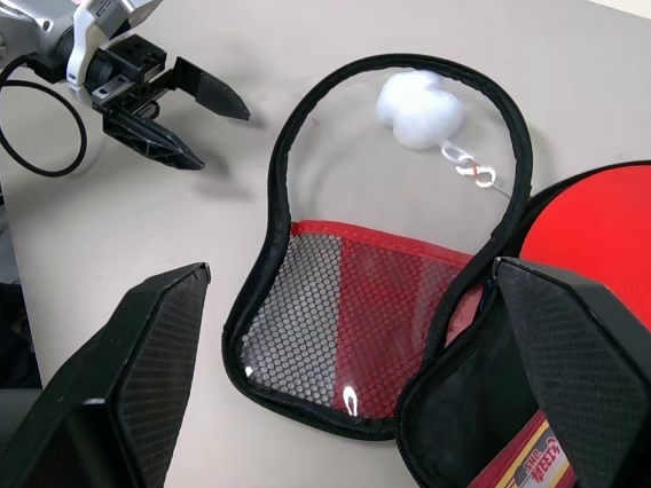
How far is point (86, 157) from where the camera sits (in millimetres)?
397

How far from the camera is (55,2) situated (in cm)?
33.1

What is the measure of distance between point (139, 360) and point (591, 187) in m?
0.305

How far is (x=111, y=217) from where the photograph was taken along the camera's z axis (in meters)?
0.350

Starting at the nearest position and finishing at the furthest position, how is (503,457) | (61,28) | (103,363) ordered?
(103,363)
(503,457)
(61,28)

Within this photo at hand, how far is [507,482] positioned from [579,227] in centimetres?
15.6

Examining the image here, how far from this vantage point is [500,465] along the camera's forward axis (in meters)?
0.207

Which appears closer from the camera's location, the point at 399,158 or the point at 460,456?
the point at 460,456

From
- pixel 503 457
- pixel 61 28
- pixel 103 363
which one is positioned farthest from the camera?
pixel 61 28

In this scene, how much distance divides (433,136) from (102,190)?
0.895 ft

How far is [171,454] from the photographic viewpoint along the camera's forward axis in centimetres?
7.7

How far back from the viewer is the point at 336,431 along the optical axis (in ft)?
0.752

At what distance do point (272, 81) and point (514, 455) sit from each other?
362mm

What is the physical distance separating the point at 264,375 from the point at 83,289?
0.157 metres

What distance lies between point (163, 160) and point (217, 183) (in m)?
0.045

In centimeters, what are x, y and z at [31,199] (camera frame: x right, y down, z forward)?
(-25.2, -3.8, 37.4)

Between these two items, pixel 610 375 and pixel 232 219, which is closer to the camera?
pixel 610 375

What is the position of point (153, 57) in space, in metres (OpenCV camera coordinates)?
(-0.131, -0.142, 0.336)

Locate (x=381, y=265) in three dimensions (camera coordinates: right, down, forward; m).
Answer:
(0.034, 0.013, 0.283)

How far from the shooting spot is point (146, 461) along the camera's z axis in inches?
2.61

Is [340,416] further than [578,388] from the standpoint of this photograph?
Yes

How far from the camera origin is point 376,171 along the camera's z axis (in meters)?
0.345

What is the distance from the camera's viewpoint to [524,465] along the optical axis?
0.205 m
